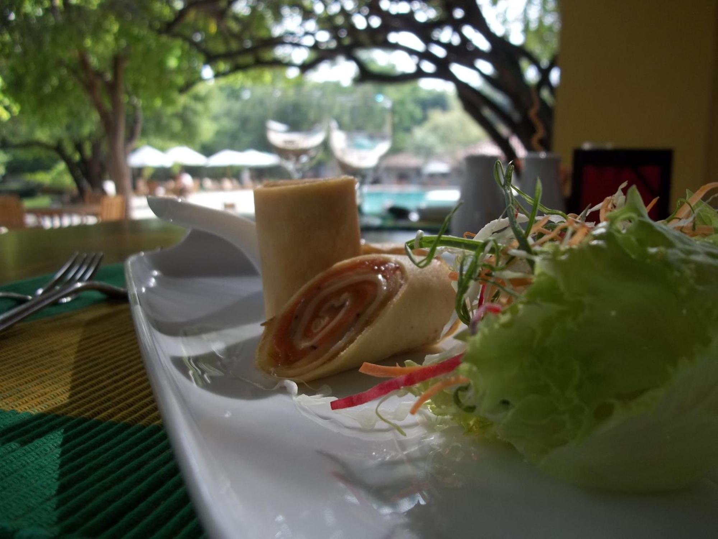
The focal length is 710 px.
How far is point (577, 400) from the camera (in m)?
0.34
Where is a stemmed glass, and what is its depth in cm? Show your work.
Location: (296, 128)
Edges: (295, 179), (298, 87)
Apparent span = sqrt((298 - 295)**2 + (179 - 87)**2) = 92 px
Real span ~ 11.4 cm
Depth = focal length * real span / apparent span = 710 * 11.4 / 92 = 88.0 cm
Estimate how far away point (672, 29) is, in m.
1.26
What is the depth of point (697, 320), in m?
0.34
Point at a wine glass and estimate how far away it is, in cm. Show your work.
Location: (360, 136)
Edges: (360, 210), (364, 94)
Apparent span = sqrt((364 - 360)**2 + (210 - 94)**2) = 116 px
Real span ~ 14.0 cm
Depth = focal length * real span / apparent span = 710 * 14.0 / 116 = 85.7 cm
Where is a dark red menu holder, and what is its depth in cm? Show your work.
Location: (619, 171)
Edges: (572, 177), (670, 176)
Apparent span = sqrt((670 - 572)**2 + (177 - 176)**2) = 98 px
Real span ~ 9.7 cm
Depth = focal length * real span / apparent span = 710 * 9.7 / 98 = 70.3 cm
